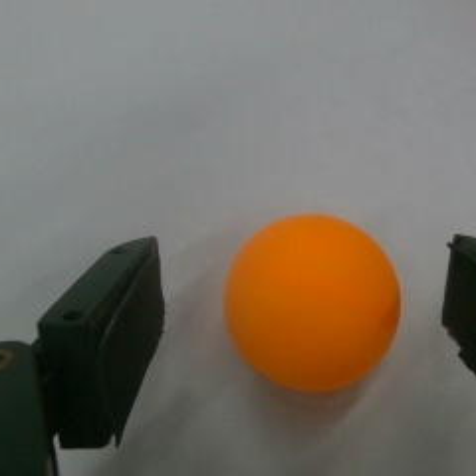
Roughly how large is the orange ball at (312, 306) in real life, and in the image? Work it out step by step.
True span ≈ 3.9 cm
Opposite edges: (312, 215), (312, 393)
Apparent span = 393 − 215 = 178 px
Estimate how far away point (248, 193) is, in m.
0.14
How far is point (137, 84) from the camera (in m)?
0.15
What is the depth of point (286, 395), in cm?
11.0
